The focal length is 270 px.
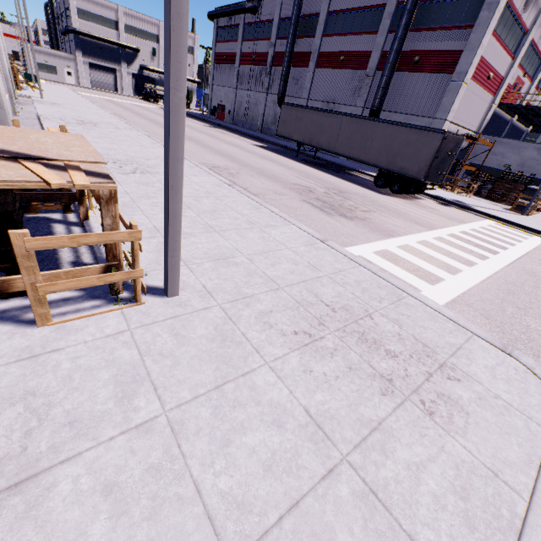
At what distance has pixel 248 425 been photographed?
265 cm

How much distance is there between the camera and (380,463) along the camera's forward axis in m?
2.59

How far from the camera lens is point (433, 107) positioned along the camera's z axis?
22.0 metres

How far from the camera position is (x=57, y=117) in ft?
52.3

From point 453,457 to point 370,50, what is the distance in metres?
32.5

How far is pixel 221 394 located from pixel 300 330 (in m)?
1.53

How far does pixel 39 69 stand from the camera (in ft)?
168

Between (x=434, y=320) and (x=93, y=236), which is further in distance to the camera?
(x=434, y=320)

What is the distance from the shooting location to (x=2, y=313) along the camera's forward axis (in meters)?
3.22

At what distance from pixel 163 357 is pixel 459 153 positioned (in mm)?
32923

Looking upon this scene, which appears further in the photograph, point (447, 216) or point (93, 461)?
point (447, 216)

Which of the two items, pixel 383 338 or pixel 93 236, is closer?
pixel 93 236

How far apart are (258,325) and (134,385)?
5.59 feet

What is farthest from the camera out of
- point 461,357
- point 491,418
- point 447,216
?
point 447,216

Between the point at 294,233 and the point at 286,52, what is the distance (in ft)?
109

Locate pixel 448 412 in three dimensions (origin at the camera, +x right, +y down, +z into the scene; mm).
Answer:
(2146, 1707, 3262)

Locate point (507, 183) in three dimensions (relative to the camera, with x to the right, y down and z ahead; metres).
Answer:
(20.72, -7.57, 23.64)

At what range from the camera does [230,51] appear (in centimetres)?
4134

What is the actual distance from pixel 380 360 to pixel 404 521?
1.81 meters

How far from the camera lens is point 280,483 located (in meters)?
2.29

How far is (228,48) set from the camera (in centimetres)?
4153

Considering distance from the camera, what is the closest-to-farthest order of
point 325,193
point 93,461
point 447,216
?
1. point 93,461
2. point 325,193
3. point 447,216

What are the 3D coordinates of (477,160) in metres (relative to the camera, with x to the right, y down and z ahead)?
(20.43, -10.90, 26.73)
